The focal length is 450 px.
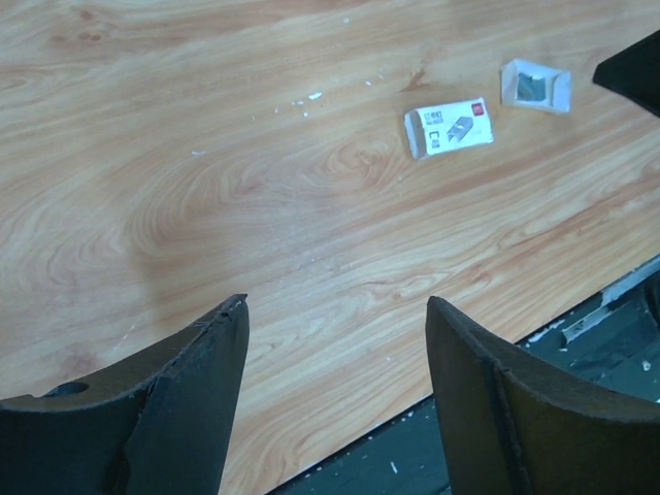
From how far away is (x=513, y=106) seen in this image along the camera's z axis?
33.1 centimetres

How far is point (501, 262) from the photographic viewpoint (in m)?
0.326

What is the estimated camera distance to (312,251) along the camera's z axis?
0.894 ft

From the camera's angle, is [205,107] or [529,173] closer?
[205,107]

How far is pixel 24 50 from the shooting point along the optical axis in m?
0.218

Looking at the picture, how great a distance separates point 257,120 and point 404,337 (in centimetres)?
16.7

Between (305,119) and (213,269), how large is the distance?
0.105 meters

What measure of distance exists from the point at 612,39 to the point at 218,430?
432 mm

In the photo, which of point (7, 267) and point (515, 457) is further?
point (7, 267)

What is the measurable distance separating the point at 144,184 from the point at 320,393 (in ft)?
0.520

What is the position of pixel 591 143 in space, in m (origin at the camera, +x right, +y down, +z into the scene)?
(0.215, -0.085, 0.360)

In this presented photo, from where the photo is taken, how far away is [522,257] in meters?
0.334

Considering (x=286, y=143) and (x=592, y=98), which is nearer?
(x=286, y=143)

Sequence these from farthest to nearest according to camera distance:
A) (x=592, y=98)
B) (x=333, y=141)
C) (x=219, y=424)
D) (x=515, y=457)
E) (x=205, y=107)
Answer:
(x=592, y=98), (x=333, y=141), (x=205, y=107), (x=219, y=424), (x=515, y=457)

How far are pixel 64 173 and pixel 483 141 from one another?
0.815ft

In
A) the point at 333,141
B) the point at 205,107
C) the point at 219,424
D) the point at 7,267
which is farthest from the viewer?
the point at 333,141

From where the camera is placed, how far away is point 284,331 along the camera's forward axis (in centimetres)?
26.6

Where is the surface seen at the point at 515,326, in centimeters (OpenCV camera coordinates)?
(14.0, 6.0, 33.2)

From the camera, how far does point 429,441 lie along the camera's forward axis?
30.1 centimetres

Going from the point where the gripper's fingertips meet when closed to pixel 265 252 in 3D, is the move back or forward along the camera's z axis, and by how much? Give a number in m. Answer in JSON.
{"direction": "forward", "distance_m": 0.112}

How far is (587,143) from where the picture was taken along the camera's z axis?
0.359 meters

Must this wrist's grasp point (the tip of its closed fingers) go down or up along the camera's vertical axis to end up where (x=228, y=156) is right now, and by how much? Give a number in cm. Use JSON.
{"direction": "up", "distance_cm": 7.0}

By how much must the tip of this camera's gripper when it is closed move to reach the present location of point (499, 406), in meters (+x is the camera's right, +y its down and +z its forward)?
(0.030, 0.011, -0.067)

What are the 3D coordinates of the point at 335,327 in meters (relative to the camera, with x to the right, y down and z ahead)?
(0.004, 0.050, 0.278)

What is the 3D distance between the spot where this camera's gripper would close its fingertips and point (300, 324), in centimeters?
12.5

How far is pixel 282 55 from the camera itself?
0.265m

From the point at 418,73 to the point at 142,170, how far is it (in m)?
0.186
